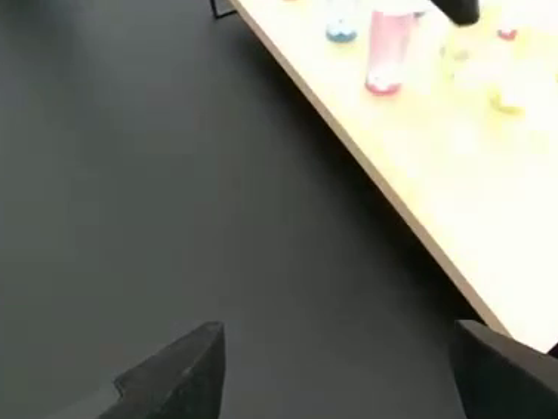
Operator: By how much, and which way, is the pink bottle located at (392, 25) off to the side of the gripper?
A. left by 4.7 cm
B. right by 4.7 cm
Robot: B. right by 4.7 cm
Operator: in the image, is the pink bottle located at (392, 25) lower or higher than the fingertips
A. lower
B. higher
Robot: B. higher
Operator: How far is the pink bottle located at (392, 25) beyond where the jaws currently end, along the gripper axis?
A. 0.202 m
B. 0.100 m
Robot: A. 0.202 m
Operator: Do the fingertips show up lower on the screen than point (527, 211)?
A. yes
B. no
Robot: A. yes
